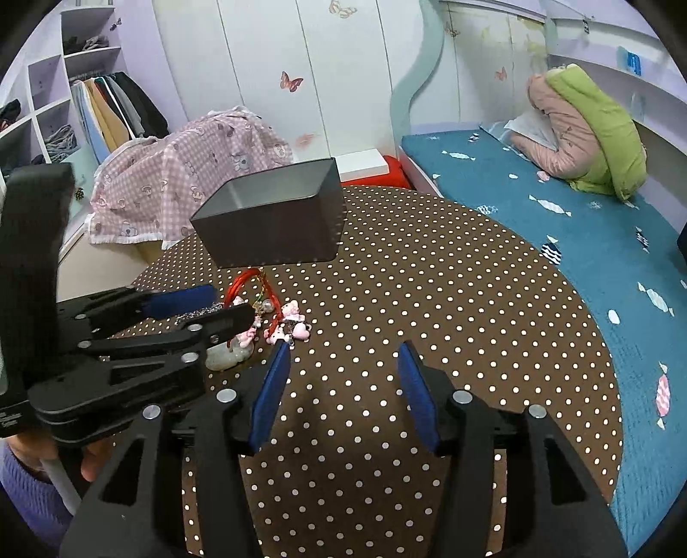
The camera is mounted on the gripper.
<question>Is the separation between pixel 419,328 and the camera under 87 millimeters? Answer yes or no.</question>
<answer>no</answer>
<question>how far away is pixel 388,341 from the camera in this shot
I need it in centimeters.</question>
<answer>17.5 centimeters</answer>
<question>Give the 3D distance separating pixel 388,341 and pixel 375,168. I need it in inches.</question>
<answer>45.4 inches</answer>
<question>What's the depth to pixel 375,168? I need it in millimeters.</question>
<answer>1172 millimeters</answer>
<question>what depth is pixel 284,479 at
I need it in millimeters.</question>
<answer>118 millimeters</answer>
